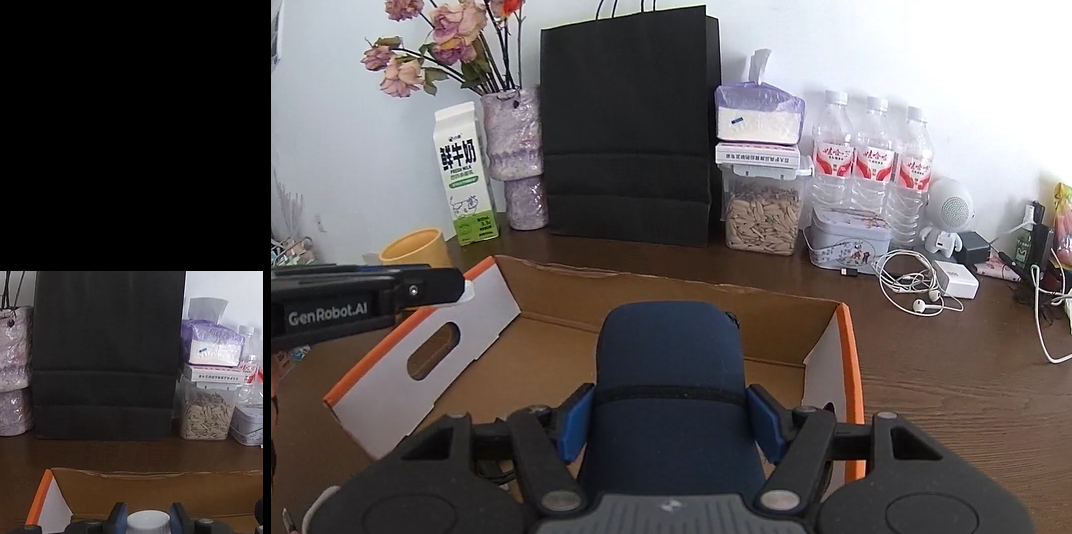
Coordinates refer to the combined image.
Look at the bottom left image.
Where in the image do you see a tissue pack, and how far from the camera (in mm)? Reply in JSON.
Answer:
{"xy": [211, 345], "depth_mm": 448}

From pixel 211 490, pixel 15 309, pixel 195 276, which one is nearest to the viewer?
pixel 211 490

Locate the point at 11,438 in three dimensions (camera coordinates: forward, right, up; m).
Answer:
(0.498, -0.231, -0.063)

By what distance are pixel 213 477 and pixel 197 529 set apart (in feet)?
0.714

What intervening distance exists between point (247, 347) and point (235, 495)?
1.186 feet

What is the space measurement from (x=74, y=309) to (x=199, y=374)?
0.763ft

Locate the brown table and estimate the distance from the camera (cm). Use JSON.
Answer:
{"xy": [9, 461], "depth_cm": 42.6}

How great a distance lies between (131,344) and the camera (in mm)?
464

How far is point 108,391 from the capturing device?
487 mm

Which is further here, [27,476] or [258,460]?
[258,460]

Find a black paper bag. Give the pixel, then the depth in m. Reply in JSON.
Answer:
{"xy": [107, 349], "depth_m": 0.467}

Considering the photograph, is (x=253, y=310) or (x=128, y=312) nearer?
(x=128, y=312)

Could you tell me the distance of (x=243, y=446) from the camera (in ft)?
1.681

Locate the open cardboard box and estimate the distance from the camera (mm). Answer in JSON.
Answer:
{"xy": [181, 490], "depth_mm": 302}

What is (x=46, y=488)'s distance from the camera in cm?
25.9

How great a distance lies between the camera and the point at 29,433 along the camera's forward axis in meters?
0.524

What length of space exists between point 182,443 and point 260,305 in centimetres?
35.6

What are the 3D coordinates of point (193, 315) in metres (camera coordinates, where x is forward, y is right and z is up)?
(0.527, 0.119, 0.174)

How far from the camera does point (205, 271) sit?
1.725 feet

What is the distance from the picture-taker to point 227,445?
1.674 ft

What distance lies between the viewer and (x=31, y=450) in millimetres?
464

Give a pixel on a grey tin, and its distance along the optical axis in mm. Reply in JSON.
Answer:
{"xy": [258, 425], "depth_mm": 501}
